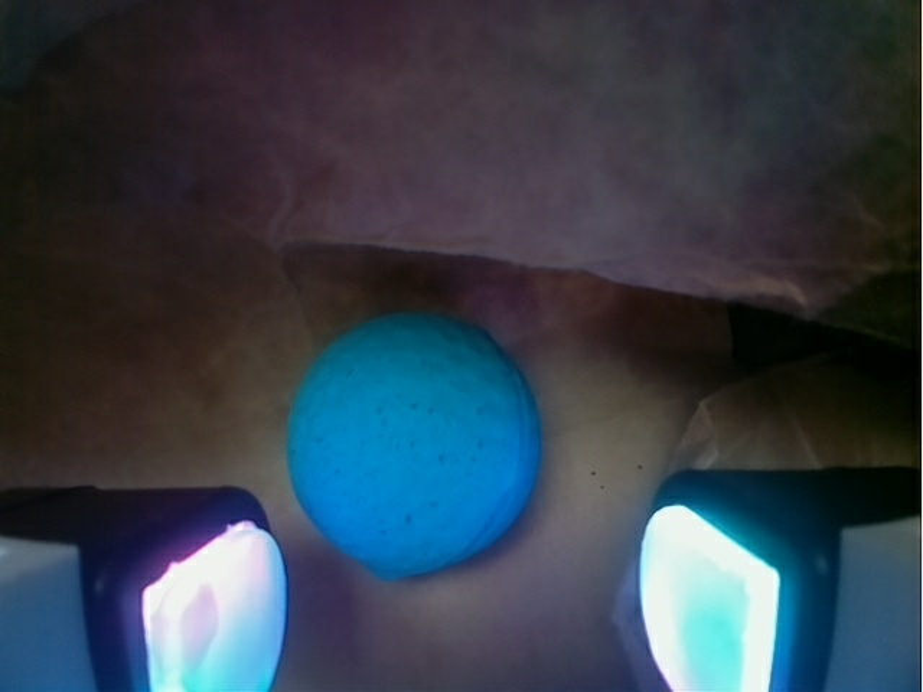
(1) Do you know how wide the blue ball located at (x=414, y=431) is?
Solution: 0.037 m.
